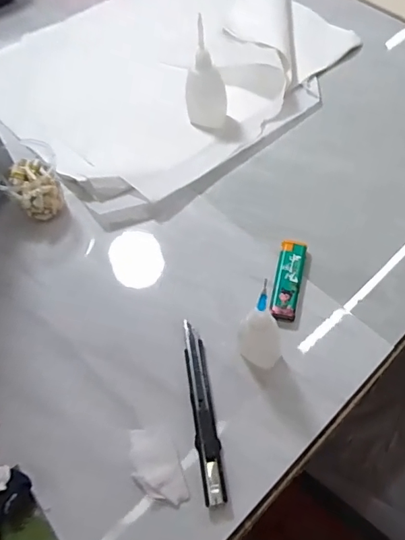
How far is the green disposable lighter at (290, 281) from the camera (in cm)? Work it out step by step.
Edges: (295, 241), (279, 321)
Actual span parallel to the image plane ≈ 7.1 cm
Apparent span = sqrt((295 - 279)^2 + (321 - 241)^2) = 82 px
Focal length ≈ 470 px
Distance = focal length * actual span / apparent span = 470 * 7.1 / 82 = 40.7 cm
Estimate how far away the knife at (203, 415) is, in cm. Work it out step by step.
Edges: (191, 325), (215, 509)
Actual span parallel to the image plane ≈ 13.7 cm
Apparent span = sqrt((215 - 191)^2 + (509 - 325)^2) = 186 px
Distance = focal length * actual span / apparent span = 470 * 13.7 / 186 = 34.6 cm
